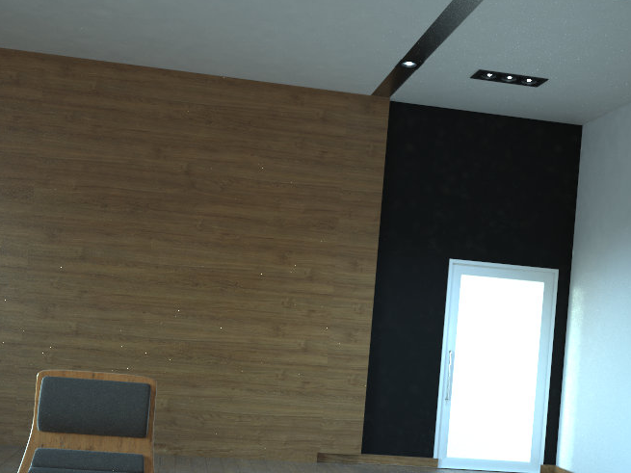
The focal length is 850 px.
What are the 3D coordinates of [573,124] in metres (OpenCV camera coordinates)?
(2.74, -1.17, 9.19)

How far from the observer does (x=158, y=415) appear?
8126mm

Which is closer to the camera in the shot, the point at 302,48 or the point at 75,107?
the point at 302,48

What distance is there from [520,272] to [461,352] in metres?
1.05

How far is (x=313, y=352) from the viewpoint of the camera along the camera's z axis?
842cm

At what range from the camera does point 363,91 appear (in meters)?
8.63

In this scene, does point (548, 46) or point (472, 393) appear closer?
point (548, 46)

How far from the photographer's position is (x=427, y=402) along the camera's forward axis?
341 inches

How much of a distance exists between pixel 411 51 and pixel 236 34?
4.83 ft

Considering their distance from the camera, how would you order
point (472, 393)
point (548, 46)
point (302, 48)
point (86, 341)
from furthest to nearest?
point (472, 393), point (86, 341), point (302, 48), point (548, 46)

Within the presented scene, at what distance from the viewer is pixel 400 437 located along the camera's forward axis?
8581mm

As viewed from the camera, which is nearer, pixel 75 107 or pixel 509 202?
pixel 75 107

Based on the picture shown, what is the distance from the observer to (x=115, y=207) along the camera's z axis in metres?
8.25

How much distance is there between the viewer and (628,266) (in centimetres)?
788

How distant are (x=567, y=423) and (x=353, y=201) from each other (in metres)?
3.18

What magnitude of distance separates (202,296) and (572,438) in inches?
158

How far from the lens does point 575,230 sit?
356 inches

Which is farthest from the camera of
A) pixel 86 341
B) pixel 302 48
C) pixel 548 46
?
pixel 86 341

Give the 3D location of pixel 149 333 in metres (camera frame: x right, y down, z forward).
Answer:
(-1.60, 0.94, 8.19)

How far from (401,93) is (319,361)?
277 cm

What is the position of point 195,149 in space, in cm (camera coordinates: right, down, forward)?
(-117, -83, 843)

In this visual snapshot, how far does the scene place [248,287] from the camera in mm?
8381

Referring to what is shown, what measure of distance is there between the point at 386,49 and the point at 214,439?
397cm
